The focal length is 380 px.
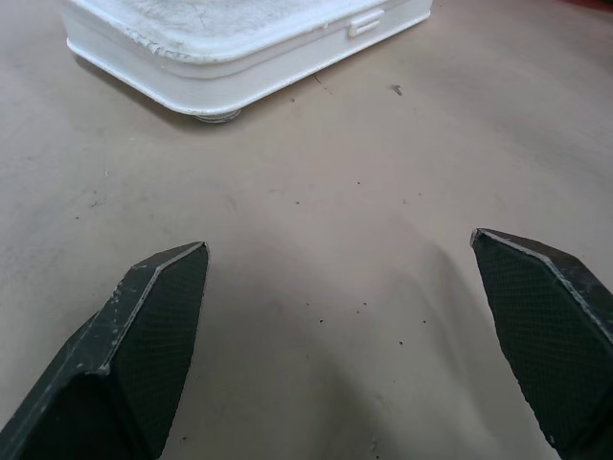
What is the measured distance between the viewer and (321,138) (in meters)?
0.14

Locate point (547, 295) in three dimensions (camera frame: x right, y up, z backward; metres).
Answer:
(0.045, -0.012, -0.070)

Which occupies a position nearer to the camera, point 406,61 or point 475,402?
point 475,402

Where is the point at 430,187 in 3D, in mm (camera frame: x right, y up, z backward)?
(44, 16, -134)

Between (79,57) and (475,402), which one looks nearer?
(475,402)

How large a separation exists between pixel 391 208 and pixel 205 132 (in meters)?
0.07

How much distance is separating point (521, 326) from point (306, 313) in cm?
5.0

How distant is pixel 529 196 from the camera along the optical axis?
0.14m

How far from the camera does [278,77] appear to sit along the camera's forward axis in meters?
0.15

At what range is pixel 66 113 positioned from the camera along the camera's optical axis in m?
0.14

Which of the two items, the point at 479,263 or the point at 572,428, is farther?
the point at 479,263

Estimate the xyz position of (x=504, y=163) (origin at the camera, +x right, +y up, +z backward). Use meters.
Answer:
(0.077, 0.027, -0.146)

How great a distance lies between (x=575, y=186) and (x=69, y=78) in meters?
0.20

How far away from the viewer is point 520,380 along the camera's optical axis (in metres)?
0.08

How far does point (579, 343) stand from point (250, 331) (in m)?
0.07

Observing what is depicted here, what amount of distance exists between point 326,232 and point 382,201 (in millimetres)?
24

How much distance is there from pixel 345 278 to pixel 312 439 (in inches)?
1.64

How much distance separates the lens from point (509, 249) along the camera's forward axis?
0.276ft

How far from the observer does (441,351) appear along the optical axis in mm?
97

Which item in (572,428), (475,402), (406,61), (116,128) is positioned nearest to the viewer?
(572,428)

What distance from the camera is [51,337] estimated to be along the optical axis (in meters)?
0.09

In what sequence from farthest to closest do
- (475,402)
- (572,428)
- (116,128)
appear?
(116,128) → (475,402) → (572,428)

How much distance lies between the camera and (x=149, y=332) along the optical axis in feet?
0.22
